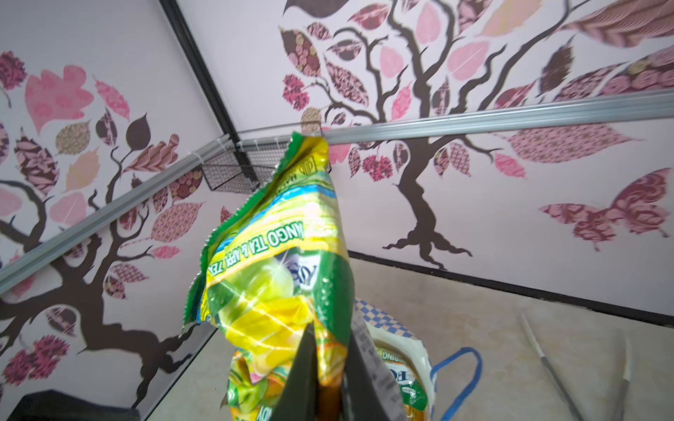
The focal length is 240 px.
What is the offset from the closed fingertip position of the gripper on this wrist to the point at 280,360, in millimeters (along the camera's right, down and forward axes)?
(-20, 9, 0)

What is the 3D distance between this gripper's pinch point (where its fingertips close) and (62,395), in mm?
289

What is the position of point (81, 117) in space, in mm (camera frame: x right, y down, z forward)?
(-531, -170, 505)

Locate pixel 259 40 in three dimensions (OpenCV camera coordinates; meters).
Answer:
(-0.168, -0.370, 0.579)

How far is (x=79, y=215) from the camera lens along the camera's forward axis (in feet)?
1.694

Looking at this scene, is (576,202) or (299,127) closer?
(576,202)

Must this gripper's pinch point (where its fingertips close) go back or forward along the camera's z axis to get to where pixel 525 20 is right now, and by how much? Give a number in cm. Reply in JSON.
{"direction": "forward", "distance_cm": 26.7}

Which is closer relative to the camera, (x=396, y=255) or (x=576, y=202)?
(x=576, y=202)

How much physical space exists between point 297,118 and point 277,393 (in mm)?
638

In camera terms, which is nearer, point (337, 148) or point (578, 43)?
point (578, 43)

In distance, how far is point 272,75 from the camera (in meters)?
0.619

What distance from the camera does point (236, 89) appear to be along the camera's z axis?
2.287ft

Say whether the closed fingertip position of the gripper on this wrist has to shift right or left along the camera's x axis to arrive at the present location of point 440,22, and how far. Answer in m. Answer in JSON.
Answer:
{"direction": "right", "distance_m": 0.195}

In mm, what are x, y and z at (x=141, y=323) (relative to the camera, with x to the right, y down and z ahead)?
(-503, 307, 636)

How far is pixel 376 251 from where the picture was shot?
0.812 meters

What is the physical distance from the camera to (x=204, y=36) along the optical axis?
0.641 m

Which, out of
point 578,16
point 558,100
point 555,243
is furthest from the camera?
point 555,243

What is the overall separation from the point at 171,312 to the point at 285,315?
0.797m

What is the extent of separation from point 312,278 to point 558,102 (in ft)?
1.744

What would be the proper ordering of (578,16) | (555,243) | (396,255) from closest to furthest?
1. (578,16)
2. (555,243)
3. (396,255)

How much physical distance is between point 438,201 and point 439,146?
143mm

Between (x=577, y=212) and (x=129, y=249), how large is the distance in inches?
40.59

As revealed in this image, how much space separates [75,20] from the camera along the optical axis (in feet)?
1.587

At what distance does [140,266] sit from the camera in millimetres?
624

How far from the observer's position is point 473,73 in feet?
1.409

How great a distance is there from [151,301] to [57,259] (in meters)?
0.227

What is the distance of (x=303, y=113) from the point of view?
2.106 feet
